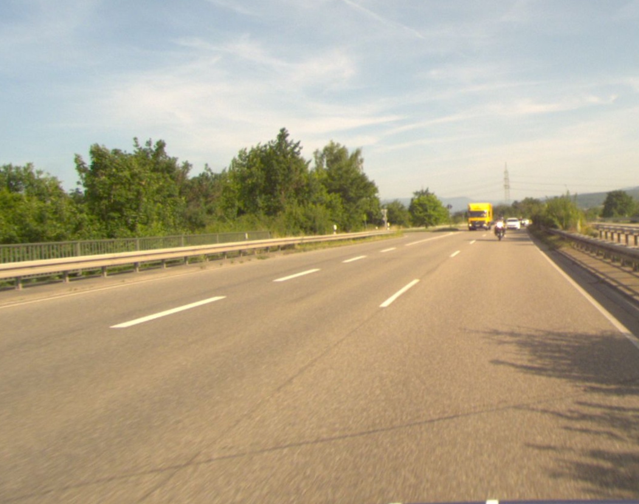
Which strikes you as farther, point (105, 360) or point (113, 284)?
point (113, 284)

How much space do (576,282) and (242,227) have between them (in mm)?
22963

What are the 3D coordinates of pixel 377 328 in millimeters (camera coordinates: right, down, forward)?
(927, 1163, 8558)

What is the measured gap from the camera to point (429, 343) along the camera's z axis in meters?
7.39

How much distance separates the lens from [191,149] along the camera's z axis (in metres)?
37.3

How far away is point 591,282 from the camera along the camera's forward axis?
11690mm

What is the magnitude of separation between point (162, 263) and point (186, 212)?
1119 centimetres

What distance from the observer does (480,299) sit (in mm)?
10651

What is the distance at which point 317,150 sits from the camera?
6455 cm

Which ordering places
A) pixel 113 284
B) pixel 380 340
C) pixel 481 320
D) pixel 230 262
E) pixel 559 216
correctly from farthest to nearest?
pixel 559 216
pixel 230 262
pixel 113 284
pixel 481 320
pixel 380 340

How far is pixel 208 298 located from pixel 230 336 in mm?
4650

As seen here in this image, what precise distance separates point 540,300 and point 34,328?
8590 mm

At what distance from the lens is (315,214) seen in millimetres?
42177

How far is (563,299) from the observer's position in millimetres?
9837

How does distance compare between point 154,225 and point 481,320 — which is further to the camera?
point 154,225

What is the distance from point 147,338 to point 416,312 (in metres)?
4.07

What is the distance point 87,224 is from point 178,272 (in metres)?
9.24

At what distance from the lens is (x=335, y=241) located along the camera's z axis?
36586 mm

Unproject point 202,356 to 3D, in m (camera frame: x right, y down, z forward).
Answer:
(-1.33, 1.31, 7.84)

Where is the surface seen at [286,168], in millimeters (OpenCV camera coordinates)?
(-2085, -6695, 46823)

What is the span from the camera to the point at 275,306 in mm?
11651

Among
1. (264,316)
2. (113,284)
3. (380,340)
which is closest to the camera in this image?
(380,340)

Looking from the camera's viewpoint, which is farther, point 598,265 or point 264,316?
point 598,265
